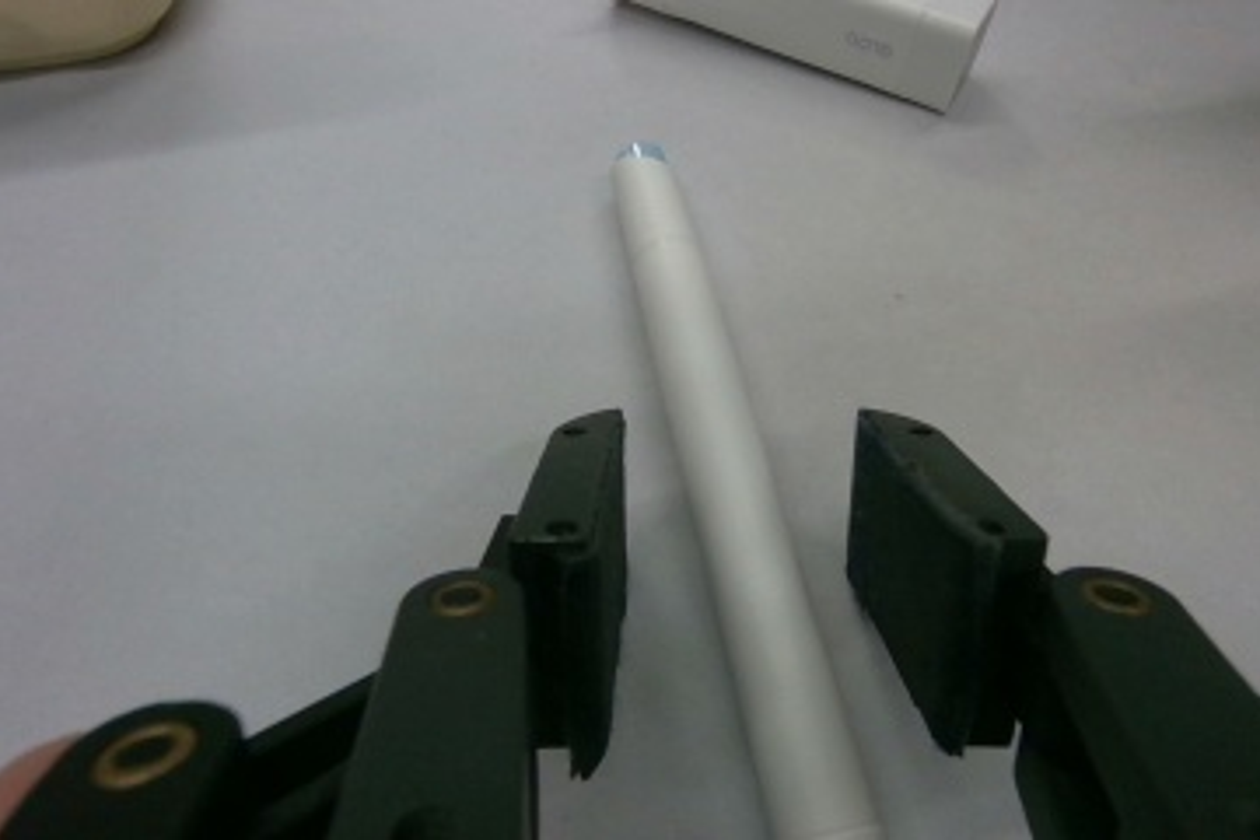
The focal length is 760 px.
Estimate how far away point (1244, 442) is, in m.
0.122
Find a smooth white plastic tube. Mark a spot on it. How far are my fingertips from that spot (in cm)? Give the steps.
Where the fingertips would meet: at (742, 471), depth ≈ 11.4 cm
Smooth white plastic tube: at (806, 754), depth ≈ 8.8 cm
Forward = object depth - fingertip depth = 8.8 - 11.4 = -2.6 cm
Right of the fingertips ≈ 0.5 cm
Down from the fingertips ≈ 3.1 cm
Distance = √(forward² + right² + down²) = √((-2.6)² + 0.5² + 3.1²) = 4.1 cm
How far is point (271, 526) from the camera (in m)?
0.115
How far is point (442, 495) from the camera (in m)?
0.118
